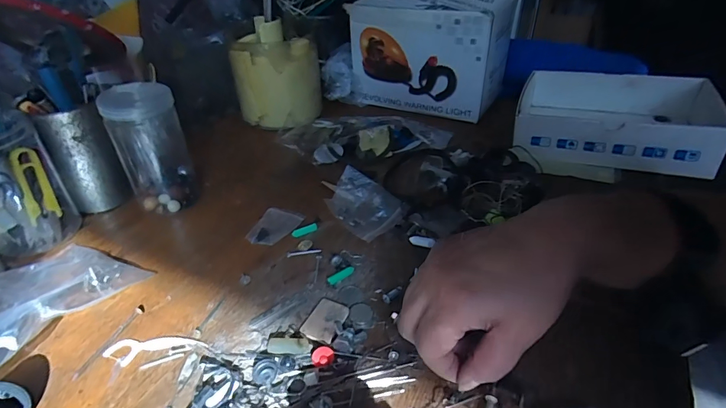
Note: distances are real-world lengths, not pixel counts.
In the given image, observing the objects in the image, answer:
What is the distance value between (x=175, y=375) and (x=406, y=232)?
227 mm

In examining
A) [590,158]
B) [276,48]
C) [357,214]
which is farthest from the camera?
[276,48]

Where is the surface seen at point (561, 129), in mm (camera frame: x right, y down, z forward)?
(227, -85, 461)

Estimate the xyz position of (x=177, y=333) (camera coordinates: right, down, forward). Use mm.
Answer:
(-143, 99, 311)

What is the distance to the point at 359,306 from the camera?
1.062 feet

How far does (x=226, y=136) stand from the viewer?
56.9 centimetres

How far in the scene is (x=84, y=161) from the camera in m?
0.402

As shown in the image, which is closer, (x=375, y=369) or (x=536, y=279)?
(x=536, y=279)

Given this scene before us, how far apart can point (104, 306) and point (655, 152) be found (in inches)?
21.64

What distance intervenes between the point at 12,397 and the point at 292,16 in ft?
1.796

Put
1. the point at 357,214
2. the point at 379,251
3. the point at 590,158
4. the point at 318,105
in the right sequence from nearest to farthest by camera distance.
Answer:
the point at 379,251
the point at 357,214
the point at 590,158
the point at 318,105

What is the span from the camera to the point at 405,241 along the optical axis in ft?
1.287

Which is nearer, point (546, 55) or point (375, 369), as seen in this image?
point (375, 369)

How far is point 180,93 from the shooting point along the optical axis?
22.51 inches

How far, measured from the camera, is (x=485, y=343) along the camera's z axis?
22.8cm

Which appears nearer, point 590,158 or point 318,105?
point 590,158

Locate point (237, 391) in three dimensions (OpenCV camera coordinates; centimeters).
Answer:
(-8.2, 12.2, 26.4)

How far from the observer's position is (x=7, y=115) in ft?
1.195

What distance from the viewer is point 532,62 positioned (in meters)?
0.640

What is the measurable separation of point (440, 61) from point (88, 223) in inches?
18.10

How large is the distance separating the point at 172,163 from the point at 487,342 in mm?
373

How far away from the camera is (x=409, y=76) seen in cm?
57.4

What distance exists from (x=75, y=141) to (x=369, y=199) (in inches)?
11.40
